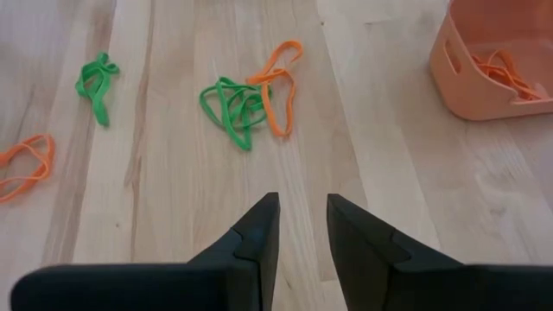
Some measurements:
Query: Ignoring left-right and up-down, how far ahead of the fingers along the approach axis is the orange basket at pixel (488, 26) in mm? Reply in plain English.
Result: Looks like 193 millimetres.
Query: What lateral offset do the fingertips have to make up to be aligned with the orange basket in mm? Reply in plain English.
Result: 189 millimetres to the right, approximately.
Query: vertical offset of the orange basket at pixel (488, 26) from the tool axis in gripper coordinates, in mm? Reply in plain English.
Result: Shift 79 millimetres up.
